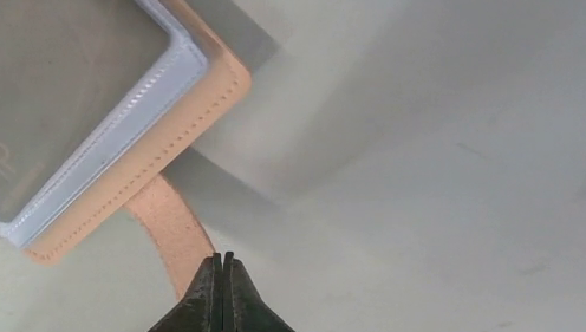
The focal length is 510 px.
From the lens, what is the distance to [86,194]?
142 millimetres

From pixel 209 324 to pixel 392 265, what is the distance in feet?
0.376

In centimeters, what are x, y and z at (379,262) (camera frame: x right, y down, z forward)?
(3.1, 3.6, 19.1)

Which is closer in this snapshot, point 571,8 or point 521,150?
point 571,8

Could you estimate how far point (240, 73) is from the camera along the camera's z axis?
131 millimetres

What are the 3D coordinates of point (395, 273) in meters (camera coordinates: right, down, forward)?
(0.038, 0.040, 0.194)

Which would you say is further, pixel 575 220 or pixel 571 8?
pixel 575 220

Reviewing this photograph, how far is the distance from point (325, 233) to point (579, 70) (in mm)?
89

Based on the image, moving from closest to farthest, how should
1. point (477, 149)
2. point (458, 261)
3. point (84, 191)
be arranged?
1. point (84, 191)
2. point (477, 149)
3. point (458, 261)

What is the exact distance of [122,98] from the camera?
0.129 meters

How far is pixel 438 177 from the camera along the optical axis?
17.2 cm

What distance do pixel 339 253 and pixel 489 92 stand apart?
7.3 centimetres

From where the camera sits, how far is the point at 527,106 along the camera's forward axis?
160 millimetres

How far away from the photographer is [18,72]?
126mm

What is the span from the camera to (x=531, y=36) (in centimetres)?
14.9

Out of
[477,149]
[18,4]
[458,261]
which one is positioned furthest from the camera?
[458,261]

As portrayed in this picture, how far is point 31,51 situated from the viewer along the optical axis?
0.408 ft

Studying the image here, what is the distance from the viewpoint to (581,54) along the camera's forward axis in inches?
6.01

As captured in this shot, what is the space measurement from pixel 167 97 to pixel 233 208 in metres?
0.056

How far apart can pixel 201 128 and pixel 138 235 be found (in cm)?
6.4

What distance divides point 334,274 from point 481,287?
56 millimetres

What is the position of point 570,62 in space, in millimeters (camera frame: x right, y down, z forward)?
(76, -28, 154)
